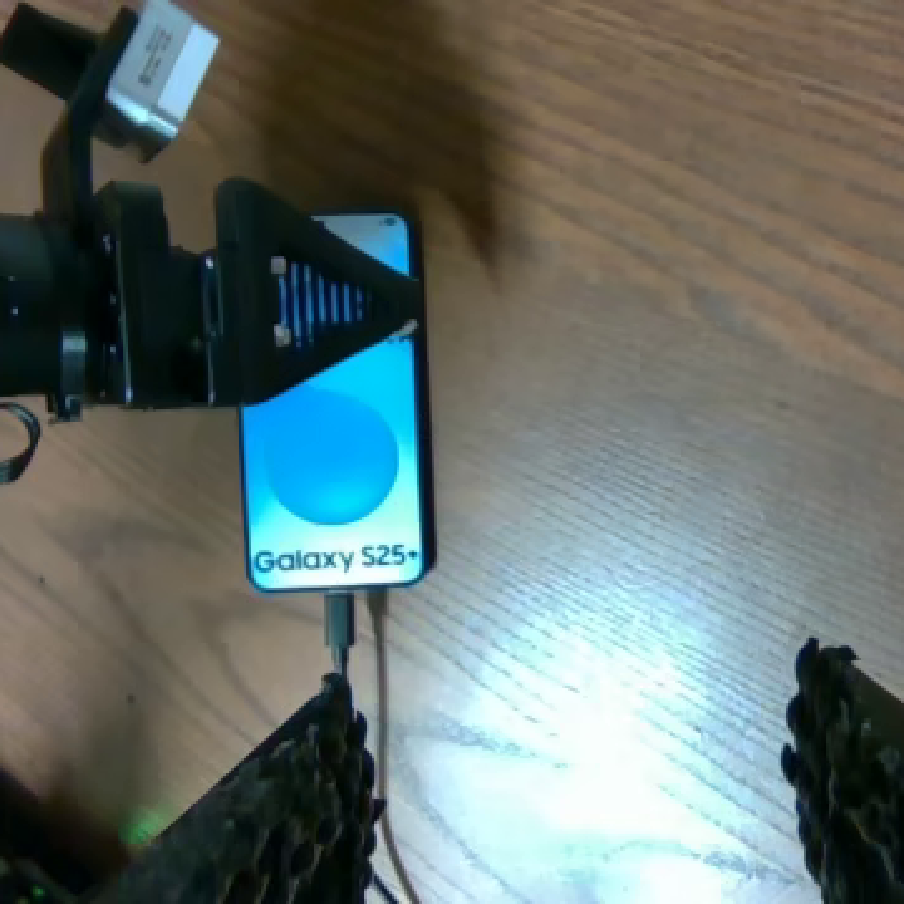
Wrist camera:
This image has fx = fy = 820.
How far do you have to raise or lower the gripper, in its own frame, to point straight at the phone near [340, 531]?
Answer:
Move 0.100m down.
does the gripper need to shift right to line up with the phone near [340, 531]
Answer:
No
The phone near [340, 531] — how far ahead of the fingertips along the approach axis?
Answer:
Around 0.220m to go.
